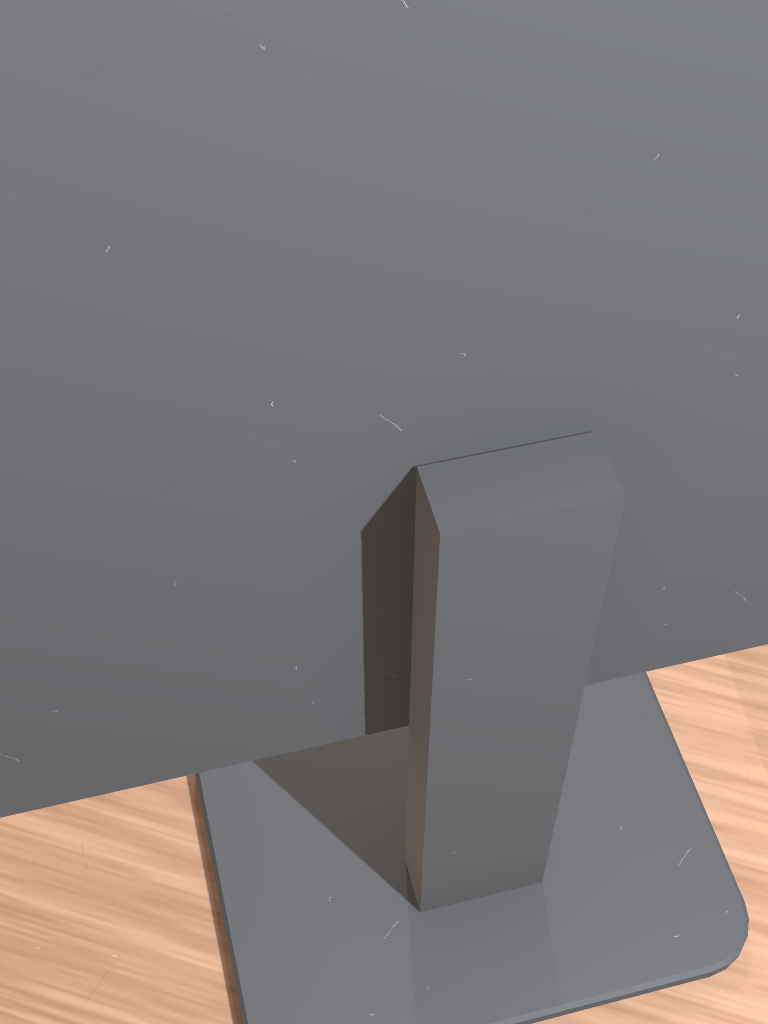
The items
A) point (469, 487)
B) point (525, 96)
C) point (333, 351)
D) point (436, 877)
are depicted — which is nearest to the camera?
point (525, 96)

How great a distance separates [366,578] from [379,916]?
218 millimetres

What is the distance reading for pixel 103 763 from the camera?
50.1 centimetres

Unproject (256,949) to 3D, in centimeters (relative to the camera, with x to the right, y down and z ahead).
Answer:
(-5.4, 18.5, 60.1)

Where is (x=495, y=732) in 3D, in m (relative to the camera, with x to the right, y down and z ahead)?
(0.039, 0.077, 0.499)

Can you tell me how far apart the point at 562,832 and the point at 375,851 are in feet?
0.27

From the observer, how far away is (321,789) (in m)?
0.65

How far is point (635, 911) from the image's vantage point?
611 mm

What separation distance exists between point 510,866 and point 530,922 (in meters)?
0.03

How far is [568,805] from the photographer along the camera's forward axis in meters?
0.64

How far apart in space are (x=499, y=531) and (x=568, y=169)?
0.356 feet

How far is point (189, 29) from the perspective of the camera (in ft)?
0.94

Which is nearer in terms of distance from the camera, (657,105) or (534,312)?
(657,105)

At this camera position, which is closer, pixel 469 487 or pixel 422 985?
pixel 469 487

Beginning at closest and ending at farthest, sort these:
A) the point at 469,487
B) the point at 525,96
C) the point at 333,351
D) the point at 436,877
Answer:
the point at 525,96
the point at 333,351
the point at 469,487
the point at 436,877

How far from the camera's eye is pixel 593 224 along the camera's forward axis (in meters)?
0.36

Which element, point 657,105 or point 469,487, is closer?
point 657,105

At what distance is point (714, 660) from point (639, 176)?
1.304 ft

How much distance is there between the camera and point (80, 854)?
63.8 cm

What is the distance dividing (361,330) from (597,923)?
343 mm

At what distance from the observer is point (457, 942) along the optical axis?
603 millimetres

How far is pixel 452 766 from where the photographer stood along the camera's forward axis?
0.51 metres

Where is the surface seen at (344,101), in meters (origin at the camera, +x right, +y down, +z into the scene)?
(-0.009, -0.089, 0.310)
